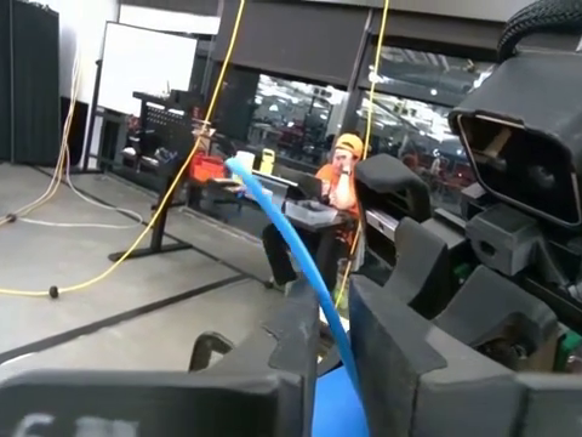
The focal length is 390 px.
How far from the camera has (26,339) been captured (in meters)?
1.790

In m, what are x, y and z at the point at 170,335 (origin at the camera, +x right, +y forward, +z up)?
(-0.644, 2.088, -0.625)

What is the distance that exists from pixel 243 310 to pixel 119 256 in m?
1.013

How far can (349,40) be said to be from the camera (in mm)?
3092

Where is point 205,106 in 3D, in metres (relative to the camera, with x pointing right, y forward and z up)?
(-0.493, 2.270, 0.646)

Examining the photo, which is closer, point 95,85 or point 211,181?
point 211,181

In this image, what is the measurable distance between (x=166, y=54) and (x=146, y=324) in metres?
2.745

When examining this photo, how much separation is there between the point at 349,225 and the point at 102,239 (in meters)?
1.944

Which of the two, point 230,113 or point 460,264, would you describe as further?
point 230,113

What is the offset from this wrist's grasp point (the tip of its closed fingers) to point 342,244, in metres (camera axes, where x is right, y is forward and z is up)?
(0.314, 2.365, -0.144)

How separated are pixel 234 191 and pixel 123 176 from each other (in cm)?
304.0

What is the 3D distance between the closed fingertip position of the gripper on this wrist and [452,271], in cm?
8.8

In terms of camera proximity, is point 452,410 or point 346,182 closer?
point 452,410

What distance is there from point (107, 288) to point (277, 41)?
7.709ft

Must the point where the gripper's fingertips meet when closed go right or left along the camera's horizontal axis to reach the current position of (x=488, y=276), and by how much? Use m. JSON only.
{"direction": "right", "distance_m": 0.066}

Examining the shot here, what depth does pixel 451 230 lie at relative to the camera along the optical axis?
0.179 meters

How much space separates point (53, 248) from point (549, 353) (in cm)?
310.0

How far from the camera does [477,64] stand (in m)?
3.031

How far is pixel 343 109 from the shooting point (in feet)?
10.776

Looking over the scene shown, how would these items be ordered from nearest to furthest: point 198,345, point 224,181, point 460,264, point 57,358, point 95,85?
point 460,264 < point 198,345 < point 57,358 < point 224,181 < point 95,85

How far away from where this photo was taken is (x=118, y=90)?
4092 millimetres

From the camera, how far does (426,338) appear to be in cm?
6.9

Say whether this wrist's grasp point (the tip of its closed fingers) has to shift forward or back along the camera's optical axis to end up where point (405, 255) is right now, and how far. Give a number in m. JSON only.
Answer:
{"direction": "forward", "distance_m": 0.073}

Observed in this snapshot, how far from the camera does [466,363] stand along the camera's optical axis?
0.060 m

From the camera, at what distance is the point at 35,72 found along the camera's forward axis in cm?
410.6

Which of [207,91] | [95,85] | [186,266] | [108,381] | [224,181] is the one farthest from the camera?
[95,85]

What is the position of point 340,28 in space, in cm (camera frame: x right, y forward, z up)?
(38.9, 310.5, 150.3)
